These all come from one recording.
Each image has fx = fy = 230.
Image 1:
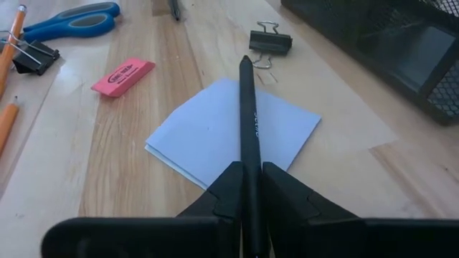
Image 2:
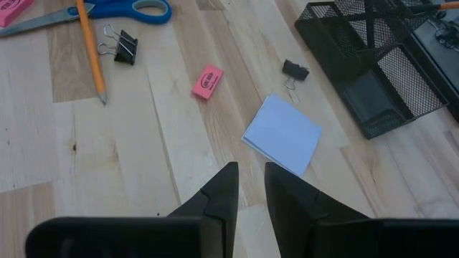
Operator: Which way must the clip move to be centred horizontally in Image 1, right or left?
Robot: Right
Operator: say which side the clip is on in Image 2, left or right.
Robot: Left
